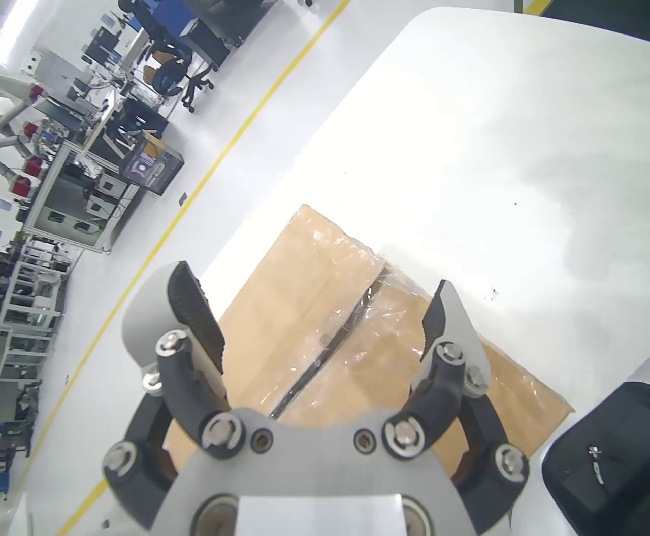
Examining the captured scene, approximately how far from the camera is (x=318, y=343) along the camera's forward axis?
0.193 meters

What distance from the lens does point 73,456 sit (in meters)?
2.135

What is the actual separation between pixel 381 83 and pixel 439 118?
161mm

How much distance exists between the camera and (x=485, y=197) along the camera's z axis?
0.305m

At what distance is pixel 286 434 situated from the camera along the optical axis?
0.061 m

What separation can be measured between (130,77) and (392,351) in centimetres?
577.1

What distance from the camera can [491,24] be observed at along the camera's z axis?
1.179 feet

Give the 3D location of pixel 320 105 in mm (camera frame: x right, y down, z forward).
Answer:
(33, -1079, 1558)

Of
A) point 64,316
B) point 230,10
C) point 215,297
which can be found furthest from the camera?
point 64,316

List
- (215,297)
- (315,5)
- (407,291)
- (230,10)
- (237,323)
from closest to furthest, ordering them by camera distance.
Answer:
(407,291), (237,323), (215,297), (315,5), (230,10)

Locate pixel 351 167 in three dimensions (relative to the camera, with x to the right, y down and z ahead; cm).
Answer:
(6.5, -18.6, 43.7)

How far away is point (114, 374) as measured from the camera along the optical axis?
80.86 inches

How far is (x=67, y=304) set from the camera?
3677 millimetres

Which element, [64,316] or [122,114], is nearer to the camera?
[122,114]

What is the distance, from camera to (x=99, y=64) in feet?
11.631

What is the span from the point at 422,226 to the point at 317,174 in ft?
0.787

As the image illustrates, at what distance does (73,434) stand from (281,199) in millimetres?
3515

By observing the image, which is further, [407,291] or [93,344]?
[93,344]

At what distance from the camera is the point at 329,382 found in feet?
0.600

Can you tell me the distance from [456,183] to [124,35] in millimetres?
6006

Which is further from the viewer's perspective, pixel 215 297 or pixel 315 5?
pixel 315 5

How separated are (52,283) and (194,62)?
14.155 feet

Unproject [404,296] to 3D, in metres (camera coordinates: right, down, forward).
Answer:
(0.060, 0.017, 0.164)
